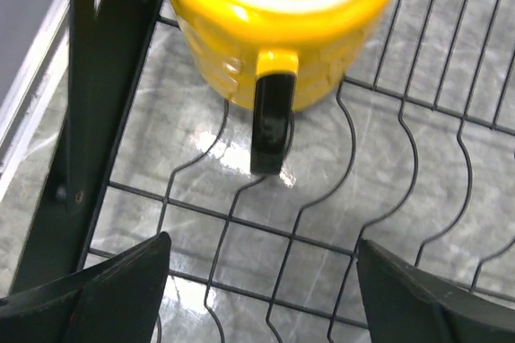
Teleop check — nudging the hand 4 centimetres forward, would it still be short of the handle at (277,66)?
no
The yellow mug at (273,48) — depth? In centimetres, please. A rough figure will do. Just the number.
11
